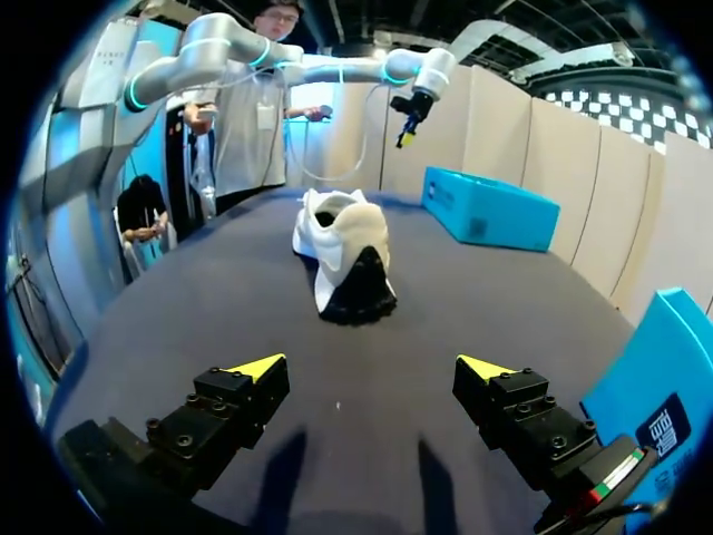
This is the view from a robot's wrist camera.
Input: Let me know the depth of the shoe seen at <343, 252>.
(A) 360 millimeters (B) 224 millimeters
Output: (B) 224 millimeters
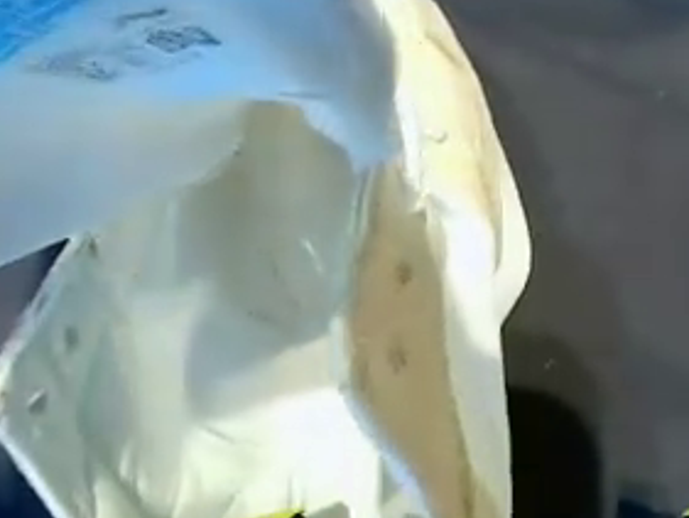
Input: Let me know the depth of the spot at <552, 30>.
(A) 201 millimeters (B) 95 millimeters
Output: (A) 201 millimeters
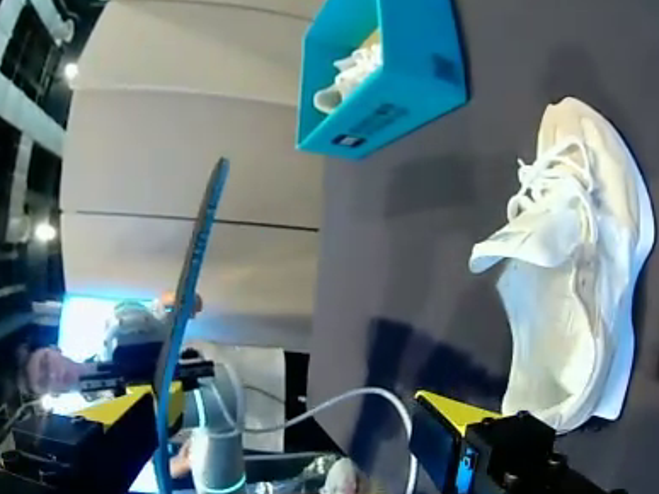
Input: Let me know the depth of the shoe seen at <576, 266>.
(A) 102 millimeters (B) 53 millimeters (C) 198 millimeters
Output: (C) 198 millimeters
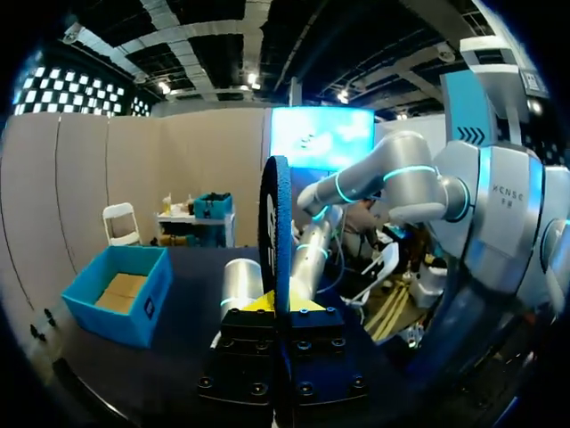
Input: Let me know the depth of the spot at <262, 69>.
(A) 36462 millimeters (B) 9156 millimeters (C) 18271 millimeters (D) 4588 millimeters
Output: (D) 4588 millimeters
